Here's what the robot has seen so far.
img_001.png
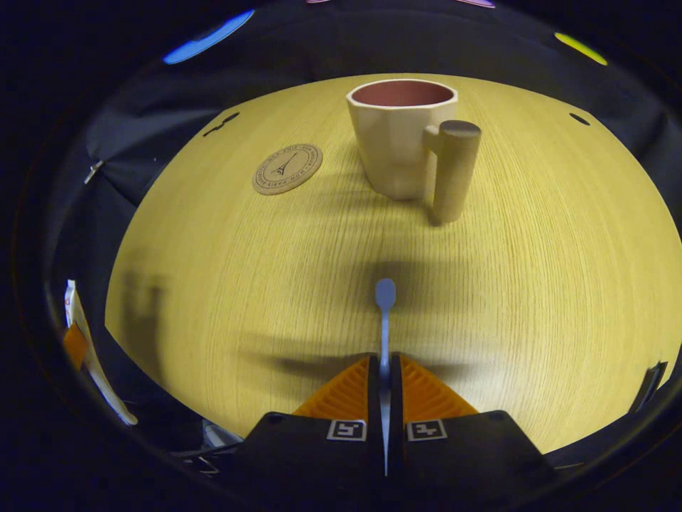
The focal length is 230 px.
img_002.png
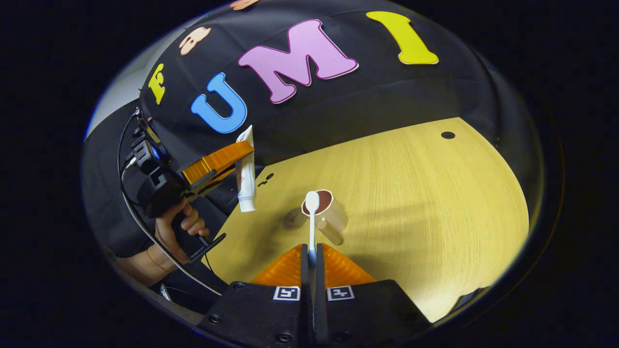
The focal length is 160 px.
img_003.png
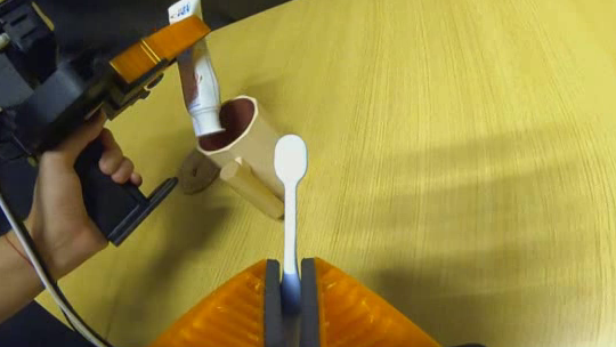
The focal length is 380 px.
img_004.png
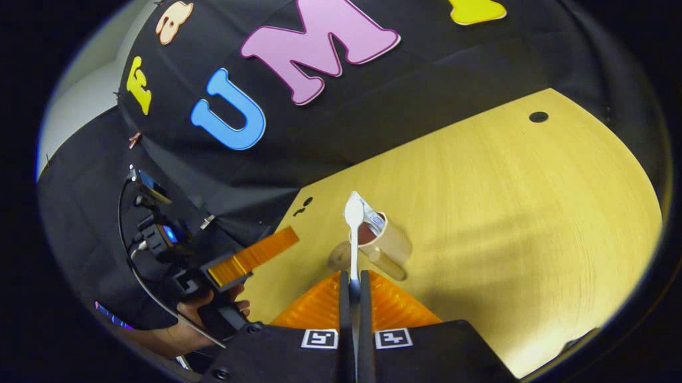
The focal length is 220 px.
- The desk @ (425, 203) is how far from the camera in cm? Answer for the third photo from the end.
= 26.2
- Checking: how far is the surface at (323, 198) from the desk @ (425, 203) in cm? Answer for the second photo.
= 23.3
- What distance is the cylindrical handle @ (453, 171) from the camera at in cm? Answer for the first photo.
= 10.3
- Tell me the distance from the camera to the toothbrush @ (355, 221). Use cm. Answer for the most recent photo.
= 15.7
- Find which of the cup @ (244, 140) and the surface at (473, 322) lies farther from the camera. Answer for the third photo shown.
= cup @ (244, 140)
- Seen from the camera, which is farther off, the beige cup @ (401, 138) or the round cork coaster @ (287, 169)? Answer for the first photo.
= round cork coaster
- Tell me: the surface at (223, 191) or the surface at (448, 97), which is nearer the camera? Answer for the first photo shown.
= surface at (448, 97)
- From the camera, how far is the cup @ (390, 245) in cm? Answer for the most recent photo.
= 31.0
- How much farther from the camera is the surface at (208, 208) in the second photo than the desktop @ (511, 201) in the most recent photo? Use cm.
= 71.0
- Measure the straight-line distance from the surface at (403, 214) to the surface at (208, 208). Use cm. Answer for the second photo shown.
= 119.1
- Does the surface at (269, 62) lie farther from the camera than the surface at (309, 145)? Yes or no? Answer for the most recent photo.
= No.
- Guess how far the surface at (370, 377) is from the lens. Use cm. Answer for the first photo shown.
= 10.7
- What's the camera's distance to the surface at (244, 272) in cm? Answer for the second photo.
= 36.1
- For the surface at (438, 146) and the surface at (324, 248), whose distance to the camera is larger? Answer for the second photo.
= surface at (438, 146)
